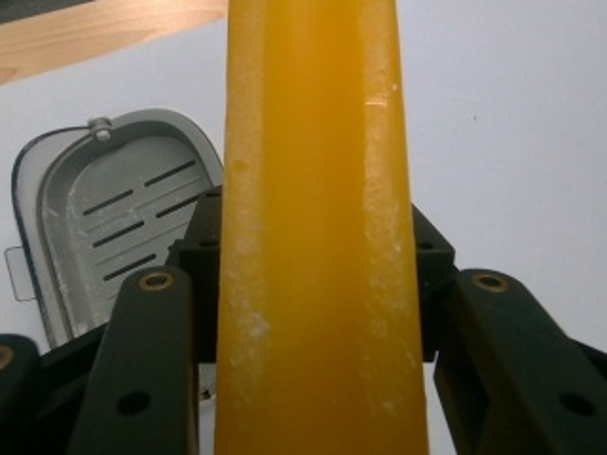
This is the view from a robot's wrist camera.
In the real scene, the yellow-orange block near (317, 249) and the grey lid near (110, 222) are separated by fourteen centimetres, point to point.
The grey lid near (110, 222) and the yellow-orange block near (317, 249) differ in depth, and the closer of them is the yellow-orange block.
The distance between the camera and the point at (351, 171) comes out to eight centimetres.
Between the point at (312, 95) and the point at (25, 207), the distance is fourteen centimetres.
